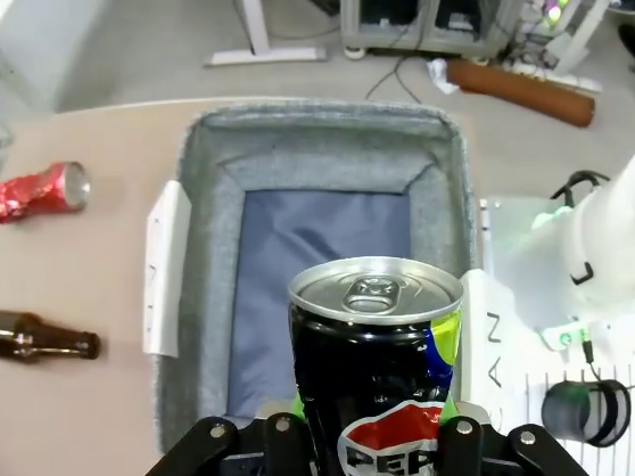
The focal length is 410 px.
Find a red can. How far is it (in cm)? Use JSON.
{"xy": [59, 188], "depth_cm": 36.5}
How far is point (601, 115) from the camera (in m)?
1.29
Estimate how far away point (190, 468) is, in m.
0.10
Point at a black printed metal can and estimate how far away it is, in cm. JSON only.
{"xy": [376, 319], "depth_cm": 10.4}
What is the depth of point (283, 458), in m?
0.10
